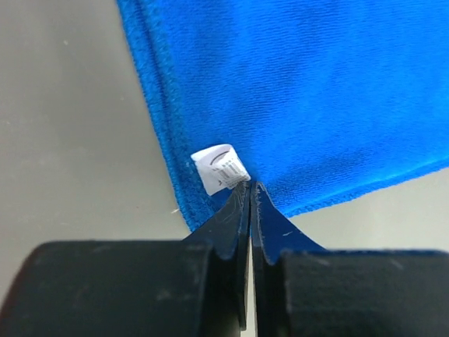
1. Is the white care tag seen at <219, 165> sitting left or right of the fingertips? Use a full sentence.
The white care tag seen at <219, 165> lies to the gripper's left.
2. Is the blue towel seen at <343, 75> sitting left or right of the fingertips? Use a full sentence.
The blue towel seen at <343, 75> lies to the gripper's right.
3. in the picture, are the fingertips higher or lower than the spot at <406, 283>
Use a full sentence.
The fingertips are higher in the picture.
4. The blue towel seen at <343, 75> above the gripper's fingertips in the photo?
Yes.
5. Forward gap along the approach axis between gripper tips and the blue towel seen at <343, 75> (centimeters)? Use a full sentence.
The forward offset of the blue towel seen at <343, 75> from the gripper's fingertips along the gripper's axis is 3.7 cm.
